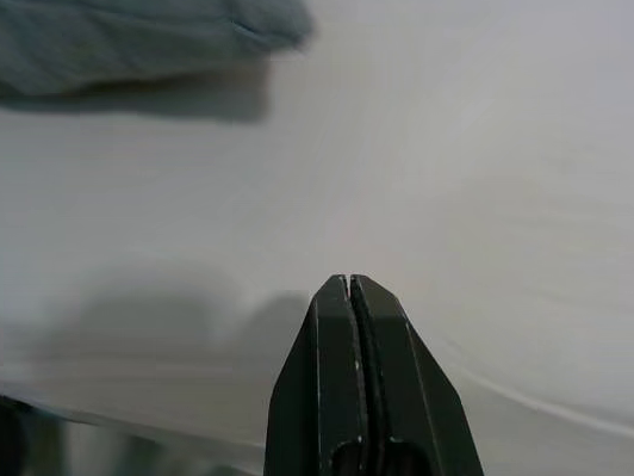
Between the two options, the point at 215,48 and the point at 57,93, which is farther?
the point at 57,93

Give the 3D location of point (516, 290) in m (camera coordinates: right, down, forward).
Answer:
(0.063, 0.016, 0.152)

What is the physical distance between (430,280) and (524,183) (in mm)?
50

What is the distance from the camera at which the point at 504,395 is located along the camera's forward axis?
0.144 meters

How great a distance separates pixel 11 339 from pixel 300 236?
11.2cm

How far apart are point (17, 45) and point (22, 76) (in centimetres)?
2.0

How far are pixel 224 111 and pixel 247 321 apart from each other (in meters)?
0.083

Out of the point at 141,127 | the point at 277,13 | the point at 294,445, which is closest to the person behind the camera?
the point at 294,445

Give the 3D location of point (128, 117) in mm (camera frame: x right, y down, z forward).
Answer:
(-75, -48, 189)

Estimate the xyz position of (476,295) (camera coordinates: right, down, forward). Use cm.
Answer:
(5.0, 1.8, 15.2)

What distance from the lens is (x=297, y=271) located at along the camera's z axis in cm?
16.1

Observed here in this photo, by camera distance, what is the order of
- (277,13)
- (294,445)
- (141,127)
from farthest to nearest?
(141,127) → (277,13) → (294,445)

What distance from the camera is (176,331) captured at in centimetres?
16.1

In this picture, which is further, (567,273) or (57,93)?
(57,93)

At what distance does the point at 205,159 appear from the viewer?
0.587 feet

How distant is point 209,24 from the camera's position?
14.4 centimetres

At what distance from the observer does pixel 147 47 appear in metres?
0.155

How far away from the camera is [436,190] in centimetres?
16.7

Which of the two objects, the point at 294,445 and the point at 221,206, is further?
the point at 221,206

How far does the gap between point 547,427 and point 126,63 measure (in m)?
0.179

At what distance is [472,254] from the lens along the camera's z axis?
6.21 inches

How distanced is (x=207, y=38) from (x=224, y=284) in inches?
3.11

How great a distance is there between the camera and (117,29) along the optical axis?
5.93 inches
